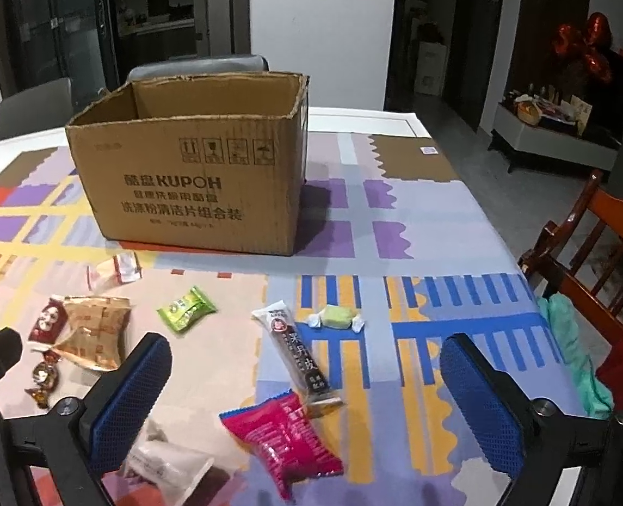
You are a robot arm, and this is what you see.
Prompt: distance from camera to the pink packet at pixel (285, 438)? (Unit: m)
Response: 0.19 m

Prompt: The spot at pixel (103, 62) — depth? (Unit: m)
Response: 1.24 m

Prompt: Give me the direct distance from the spot at pixel (358, 315) to the pink packet at pixel (285, 438). (Unit: m)
Response: 0.13 m

